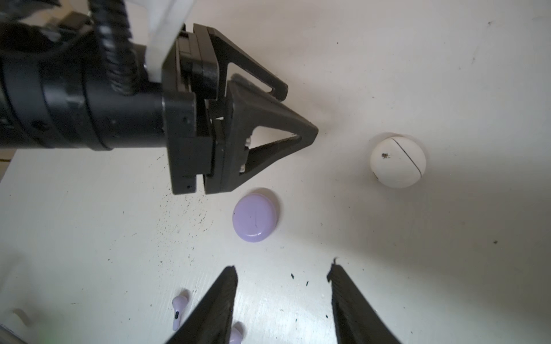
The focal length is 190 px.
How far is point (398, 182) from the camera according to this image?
0.189 m

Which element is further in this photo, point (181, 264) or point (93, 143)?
point (181, 264)

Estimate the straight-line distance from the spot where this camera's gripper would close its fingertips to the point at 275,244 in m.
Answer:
0.124

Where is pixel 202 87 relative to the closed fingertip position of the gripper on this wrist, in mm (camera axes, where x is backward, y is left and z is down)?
(-16, 45, -93)

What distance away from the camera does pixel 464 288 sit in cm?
17.3

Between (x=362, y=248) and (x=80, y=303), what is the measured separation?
350mm

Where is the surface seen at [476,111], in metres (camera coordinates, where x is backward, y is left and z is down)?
(-0.207, -0.208, -0.055)

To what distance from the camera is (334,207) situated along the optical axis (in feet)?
0.694

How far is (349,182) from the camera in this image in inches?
8.46

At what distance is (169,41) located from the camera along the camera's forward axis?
0.086 m

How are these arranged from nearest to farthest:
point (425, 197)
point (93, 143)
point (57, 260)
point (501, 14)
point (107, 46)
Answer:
point (107, 46) < point (93, 143) < point (425, 197) < point (501, 14) < point (57, 260)

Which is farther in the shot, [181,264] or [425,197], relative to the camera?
[181,264]

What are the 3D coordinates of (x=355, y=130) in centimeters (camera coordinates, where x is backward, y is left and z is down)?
(-22.8, -8.7, -4.0)

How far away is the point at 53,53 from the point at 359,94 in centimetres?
25.1

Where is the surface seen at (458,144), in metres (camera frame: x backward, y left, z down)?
(-0.203, -0.184, -0.022)

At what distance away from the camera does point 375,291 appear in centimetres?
18.6

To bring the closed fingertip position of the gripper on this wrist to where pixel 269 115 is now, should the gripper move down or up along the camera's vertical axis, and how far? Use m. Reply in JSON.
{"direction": "up", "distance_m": 0.078}

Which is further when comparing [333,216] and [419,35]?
[419,35]

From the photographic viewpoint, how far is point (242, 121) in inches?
3.92

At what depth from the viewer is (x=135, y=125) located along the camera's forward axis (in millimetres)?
102

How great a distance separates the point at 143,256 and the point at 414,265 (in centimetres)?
30.6

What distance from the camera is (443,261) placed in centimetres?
18.1

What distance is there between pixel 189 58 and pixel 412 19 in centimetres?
28.8

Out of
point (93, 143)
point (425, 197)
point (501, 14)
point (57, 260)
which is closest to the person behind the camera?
point (93, 143)

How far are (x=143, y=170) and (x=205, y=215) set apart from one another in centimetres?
12.0

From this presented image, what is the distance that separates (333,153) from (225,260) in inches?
6.68

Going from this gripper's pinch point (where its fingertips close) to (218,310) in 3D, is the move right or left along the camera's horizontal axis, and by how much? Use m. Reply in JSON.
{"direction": "left", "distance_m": 0.024}
